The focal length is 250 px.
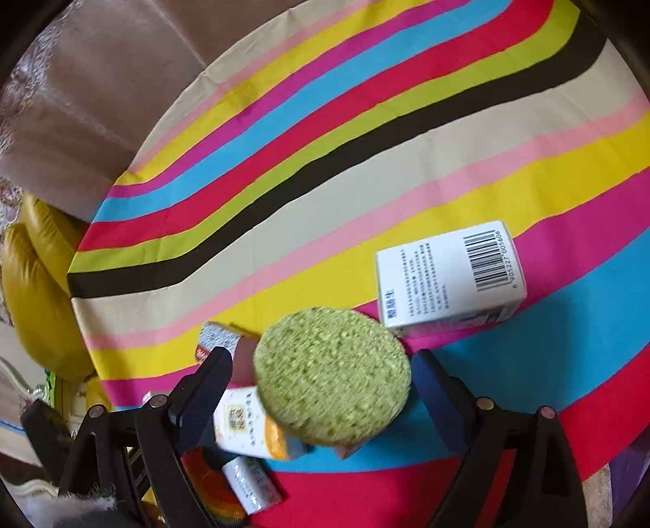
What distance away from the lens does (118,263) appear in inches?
11.89

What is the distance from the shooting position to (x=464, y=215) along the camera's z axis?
13.9 centimetres

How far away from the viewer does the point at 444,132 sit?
0.554 feet

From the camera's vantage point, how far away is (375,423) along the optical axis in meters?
0.095

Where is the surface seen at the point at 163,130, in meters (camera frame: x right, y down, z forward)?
(-0.304, -0.295, 0.350)

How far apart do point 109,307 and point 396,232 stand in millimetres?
398

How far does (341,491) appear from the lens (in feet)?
0.388

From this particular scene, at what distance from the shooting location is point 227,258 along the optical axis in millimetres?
268

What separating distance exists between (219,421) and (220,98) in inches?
18.17

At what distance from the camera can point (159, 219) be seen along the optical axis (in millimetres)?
354

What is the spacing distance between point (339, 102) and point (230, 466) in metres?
0.397

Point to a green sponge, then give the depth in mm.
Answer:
(330, 373), 109 mm

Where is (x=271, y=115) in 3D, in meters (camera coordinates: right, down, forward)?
(-0.074, -0.256, 0.320)

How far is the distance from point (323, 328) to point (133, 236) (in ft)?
1.269

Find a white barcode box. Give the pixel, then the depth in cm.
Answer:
(447, 276), 9.7 cm

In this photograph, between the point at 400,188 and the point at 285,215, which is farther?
the point at 285,215

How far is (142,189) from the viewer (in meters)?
0.382

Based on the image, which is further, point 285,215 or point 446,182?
point 285,215

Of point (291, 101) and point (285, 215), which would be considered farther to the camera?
point (291, 101)
